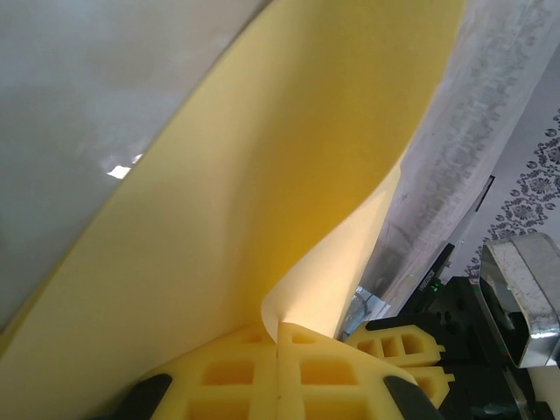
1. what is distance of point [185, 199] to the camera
0.063 m.
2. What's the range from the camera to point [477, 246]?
0.719 m.
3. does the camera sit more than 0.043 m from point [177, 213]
Yes.
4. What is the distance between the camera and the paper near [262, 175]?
0.076 m.
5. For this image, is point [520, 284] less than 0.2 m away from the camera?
Yes.
